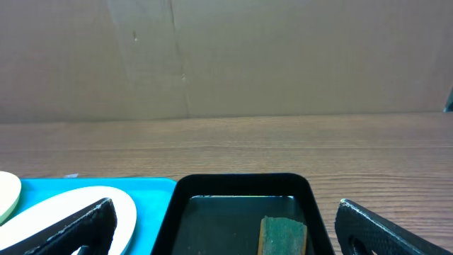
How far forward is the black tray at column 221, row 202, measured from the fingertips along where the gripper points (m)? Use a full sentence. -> Along the tool axis, the black tray at column 221, row 202 sits beyond the tool tip by 0.195 meters.
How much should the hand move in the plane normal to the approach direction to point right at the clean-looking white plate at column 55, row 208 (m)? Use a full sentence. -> In the end effector's frame, pointing the fingers straight at the clean-looking white plate at column 55, row 208 calls for a shift of 0.254 meters to the left and 0.181 meters down.
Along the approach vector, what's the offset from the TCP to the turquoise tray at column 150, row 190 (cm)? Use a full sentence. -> The remaining forward travel before the fingers are even with the turquoise tray at column 150, row 190 is 23.0 centimeters.
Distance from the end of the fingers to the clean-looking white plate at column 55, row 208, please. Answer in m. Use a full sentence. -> The Euclidean distance from the gripper fingertips to the clean-looking white plate at column 55, row 208 is 0.362 meters.
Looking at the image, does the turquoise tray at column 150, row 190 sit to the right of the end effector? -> no
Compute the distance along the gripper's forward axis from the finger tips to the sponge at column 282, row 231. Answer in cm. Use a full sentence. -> Along the gripper's pointing direction, the sponge at column 282, row 231 lies ahead of the fingertips by 11.9 centimeters.
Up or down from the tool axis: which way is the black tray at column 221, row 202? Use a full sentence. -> To aim directly at the black tray at column 221, row 202, the end effector must shift, in its own frame, down.
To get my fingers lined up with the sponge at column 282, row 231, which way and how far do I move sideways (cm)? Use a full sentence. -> Taken left-right from the claw, the sponge at column 282, row 231 is located 6.6 centimeters to the right.
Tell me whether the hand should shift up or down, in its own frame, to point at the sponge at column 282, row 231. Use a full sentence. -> In the gripper frame, pointing straight at the sponge at column 282, row 231 requires the gripper to move down.
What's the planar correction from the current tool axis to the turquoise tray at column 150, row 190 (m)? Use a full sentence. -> In the gripper's frame, pointing the fingers straight at the turquoise tray at column 150, row 190 calls for a shift of 0.125 meters to the left and 0.185 meters down.
